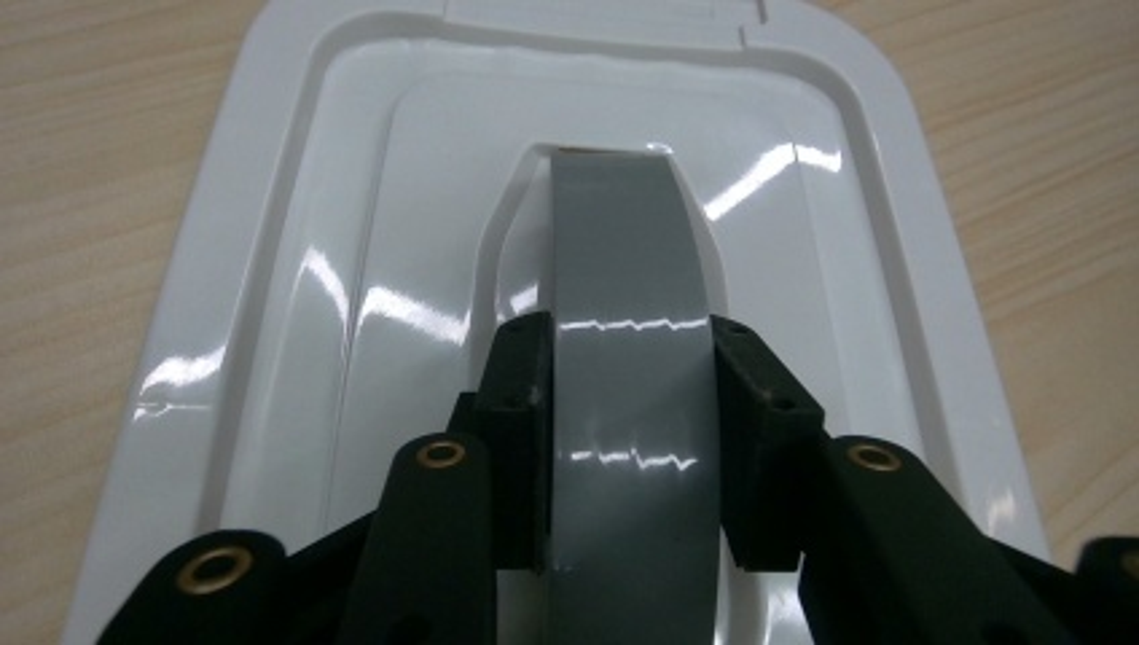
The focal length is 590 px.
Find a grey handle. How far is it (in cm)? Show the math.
Pixel: (624, 334)
Edges: (554, 397), (715, 399)
Size in the image = √((715 − 554)² + (399 − 397)²) = 161 px
Real size ≈ 2.3 cm
Depth = focal length × real size ÷ size in the image = 590 × 2.3 ÷ 161 = 8.4 cm
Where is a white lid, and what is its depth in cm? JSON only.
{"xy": [334, 202], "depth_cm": 13.4}
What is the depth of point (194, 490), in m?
0.105
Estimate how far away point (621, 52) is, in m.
0.156
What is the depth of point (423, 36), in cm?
15.1
